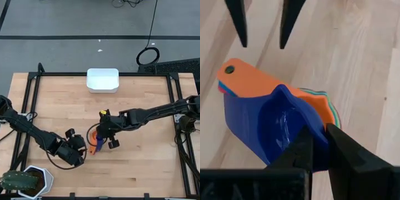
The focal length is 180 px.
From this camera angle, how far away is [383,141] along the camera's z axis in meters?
0.249

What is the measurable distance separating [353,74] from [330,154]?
211mm

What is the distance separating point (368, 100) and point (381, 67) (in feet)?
0.204

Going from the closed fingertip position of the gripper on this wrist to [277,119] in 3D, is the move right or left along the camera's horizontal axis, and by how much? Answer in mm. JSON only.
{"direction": "left", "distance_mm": 24}

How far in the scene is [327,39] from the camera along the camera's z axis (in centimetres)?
27.5

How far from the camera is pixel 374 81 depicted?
271mm

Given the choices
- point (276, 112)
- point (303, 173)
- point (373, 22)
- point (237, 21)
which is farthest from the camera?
point (373, 22)

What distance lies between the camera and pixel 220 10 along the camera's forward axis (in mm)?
256

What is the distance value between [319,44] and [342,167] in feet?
0.764

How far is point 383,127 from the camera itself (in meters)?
0.255

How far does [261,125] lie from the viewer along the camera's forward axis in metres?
0.120

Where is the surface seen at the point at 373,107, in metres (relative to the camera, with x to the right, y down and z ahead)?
(0.106, 0.010, 0.260)

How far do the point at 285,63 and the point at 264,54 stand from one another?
0.031 metres

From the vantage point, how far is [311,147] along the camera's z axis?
0.247ft

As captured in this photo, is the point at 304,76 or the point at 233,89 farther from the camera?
the point at 304,76

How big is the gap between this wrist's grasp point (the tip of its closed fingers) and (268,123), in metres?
0.032

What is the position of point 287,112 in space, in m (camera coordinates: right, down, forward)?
(-0.007, 0.008, 0.112)

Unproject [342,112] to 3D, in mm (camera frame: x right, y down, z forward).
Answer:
(59, 17, 250)

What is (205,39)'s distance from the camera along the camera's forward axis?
0.241 metres

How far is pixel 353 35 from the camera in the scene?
28.6 centimetres

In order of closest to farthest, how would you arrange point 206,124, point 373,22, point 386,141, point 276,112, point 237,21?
point 276,112, point 237,21, point 206,124, point 386,141, point 373,22

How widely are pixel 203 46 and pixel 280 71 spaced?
107mm

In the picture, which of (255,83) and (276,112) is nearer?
(276,112)

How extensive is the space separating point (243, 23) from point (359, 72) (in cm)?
18.3

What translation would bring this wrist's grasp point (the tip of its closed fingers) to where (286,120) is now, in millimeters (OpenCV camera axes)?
(-18, -7, 3)

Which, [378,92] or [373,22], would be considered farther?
[373,22]

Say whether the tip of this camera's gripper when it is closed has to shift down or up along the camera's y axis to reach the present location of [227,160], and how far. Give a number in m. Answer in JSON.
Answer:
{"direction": "down", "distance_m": 0.051}
